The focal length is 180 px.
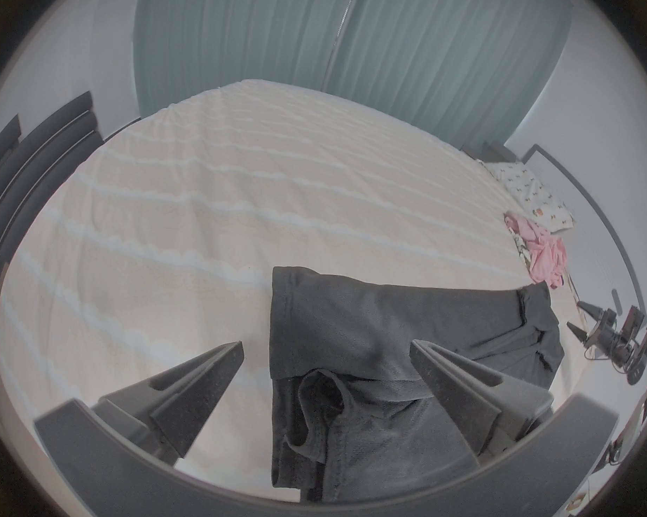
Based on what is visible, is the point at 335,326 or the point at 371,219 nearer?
the point at 335,326

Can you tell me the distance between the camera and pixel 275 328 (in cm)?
11.8

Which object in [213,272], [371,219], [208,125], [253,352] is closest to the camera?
[253,352]

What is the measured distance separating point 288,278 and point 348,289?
0.049 m

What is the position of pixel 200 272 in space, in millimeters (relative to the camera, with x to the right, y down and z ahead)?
(-103, 12, 135)

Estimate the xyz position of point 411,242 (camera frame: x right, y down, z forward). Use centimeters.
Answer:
(12.0, -2.2, 23.1)

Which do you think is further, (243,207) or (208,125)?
(208,125)

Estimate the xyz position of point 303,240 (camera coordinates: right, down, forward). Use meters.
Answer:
(-0.021, -0.018, 0.183)

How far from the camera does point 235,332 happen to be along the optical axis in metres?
0.119

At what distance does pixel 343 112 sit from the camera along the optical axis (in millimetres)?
560

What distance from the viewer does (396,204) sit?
0.896 feet

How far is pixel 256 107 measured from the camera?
0.402 metres

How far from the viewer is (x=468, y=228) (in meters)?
0.314

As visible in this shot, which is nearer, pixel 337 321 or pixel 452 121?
pixel 337 321

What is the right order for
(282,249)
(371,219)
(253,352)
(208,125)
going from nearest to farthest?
(253,352), (282,249), (371,219), (208,125)

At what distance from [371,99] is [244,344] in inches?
60.15

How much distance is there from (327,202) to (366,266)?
3.89 inches

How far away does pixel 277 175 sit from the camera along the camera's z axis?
23.3 centimetres

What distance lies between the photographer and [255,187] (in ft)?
0.684

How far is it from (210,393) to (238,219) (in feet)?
0.512

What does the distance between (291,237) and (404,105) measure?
1.495 metres

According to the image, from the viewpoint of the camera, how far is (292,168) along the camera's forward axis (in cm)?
25.2

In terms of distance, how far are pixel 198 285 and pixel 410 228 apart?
26.4cm
